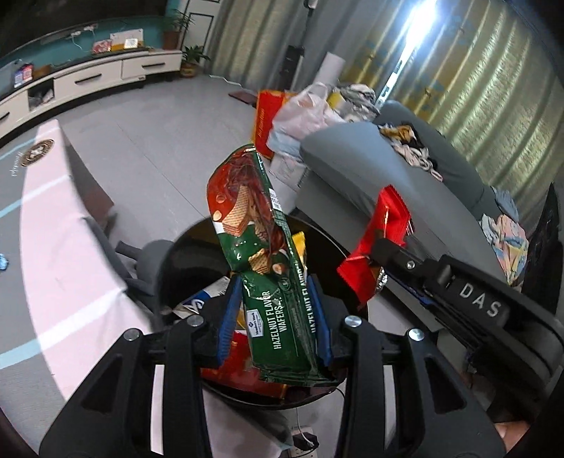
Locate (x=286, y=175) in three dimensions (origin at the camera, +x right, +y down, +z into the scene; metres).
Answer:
(0.063, -0.240, 0.998)

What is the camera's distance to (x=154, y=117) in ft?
3.599

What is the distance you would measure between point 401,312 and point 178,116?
165.5 centimetres

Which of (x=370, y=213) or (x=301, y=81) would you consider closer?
(x=370, y=213)

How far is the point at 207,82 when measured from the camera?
71.95 inches

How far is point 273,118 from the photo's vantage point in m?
0.977

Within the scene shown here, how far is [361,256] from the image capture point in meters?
0.130

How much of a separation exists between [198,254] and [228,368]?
128mm

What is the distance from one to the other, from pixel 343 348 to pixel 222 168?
11.7 cm

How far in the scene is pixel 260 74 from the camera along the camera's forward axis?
1.775 m

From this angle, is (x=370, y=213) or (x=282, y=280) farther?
(x=370, y=213)

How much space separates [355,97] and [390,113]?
0.230 m

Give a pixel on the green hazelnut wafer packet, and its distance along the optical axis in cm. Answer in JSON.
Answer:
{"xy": [261, 268], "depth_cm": 11.6}

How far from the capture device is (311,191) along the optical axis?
710 mm

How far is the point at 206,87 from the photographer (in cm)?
169.8

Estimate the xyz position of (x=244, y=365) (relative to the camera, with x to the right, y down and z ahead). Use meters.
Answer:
(-0.026, 0.122, 0.162)

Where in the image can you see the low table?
(53,247)

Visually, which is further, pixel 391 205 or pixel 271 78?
pixel 271 78

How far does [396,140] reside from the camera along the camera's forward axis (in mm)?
832
